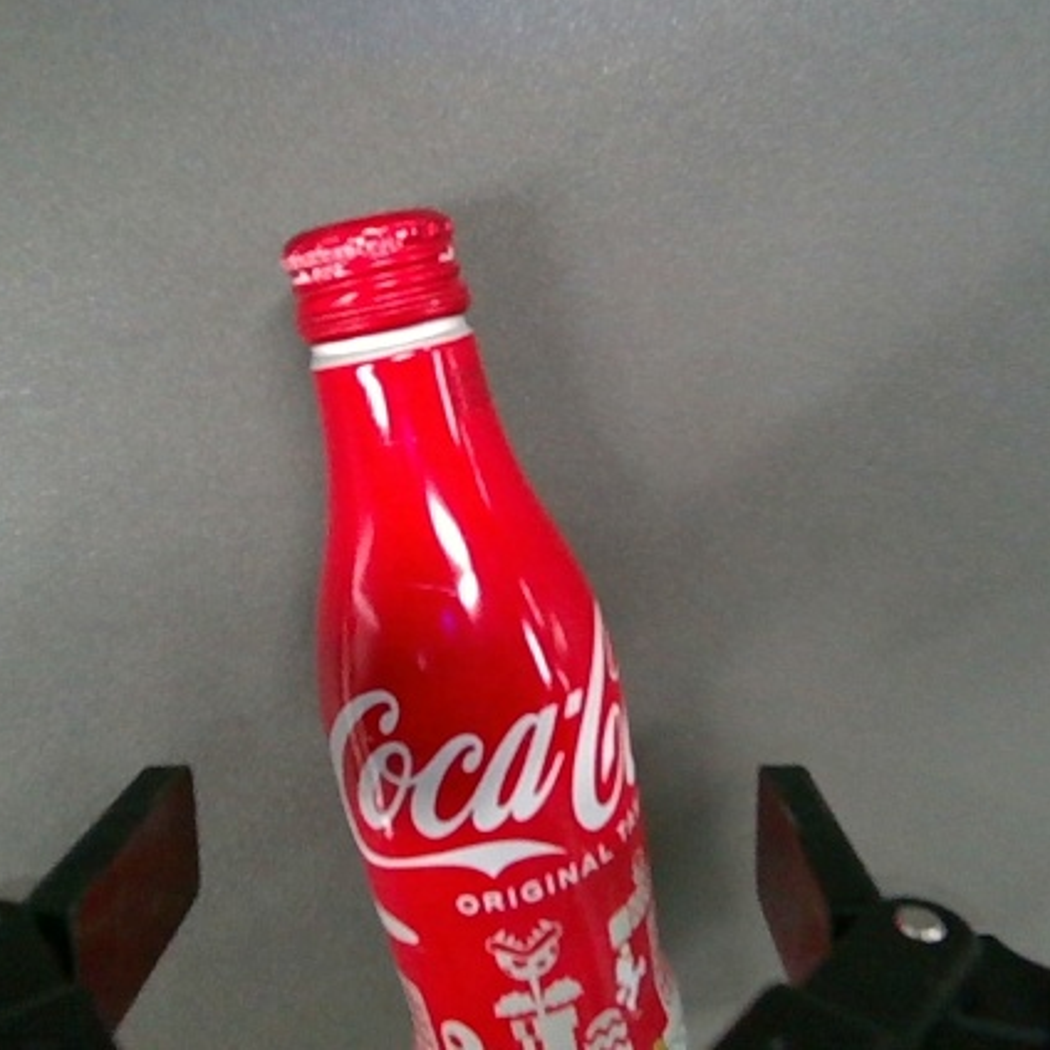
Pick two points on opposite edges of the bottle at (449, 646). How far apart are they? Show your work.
True size ≈ 4.6 cm
Edge pixels: (317, 671), (599, 619)
Size in the image = √((599 − 317)² + (671 − 619)²) = 287 px
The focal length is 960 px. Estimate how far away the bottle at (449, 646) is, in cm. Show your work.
Distance = focal length × true size ÷ size in the image = 960 × 4.6 ÷ 287 = 15.4 cm
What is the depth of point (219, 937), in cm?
20.1
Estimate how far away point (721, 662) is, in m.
0.202
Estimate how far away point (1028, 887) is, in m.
0.218
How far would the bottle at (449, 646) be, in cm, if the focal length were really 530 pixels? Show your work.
Distance = focal length × true size ÷ size in the image = 530 × 4.6 ÷ 287 = 8.5 cm
